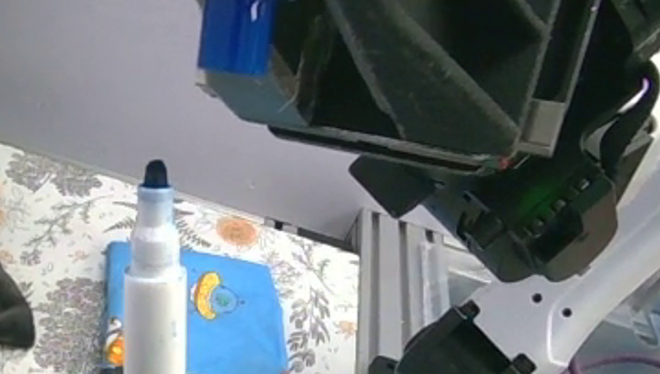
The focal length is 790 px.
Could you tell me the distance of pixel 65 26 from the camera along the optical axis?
28.57 inches

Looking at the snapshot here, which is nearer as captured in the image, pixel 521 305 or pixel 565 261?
pixel 565 261

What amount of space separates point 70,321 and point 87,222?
12.3cm

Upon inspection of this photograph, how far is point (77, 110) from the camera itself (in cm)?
77.0

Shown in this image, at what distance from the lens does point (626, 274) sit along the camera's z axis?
483mm

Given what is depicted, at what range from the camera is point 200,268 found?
2.194 feet

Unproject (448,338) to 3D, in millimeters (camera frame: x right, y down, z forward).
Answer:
(72, 96, 509)

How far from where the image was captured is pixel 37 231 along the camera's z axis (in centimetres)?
65.5

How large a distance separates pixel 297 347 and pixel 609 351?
0.324 m

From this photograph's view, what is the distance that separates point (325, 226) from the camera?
0.860m

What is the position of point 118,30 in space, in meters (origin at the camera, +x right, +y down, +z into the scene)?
(-0.198, -0.146, 0.732)

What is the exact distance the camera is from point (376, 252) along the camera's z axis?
80.2 centimetres

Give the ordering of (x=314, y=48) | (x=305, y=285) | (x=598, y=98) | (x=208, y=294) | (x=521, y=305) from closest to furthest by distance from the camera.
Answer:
(x=314, y=48) → (x=598, y=98) → (x=521, y=305) → (x=208, y=294) → (x=305, y=285)

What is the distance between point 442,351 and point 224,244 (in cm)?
27.9

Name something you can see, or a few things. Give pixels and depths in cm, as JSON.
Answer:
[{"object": "white pen", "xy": [154, 371], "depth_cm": 10.6}]

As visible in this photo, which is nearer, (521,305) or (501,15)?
(501,15)

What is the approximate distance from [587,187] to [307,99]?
0.523 ft

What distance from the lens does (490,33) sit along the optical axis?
6.26 inches
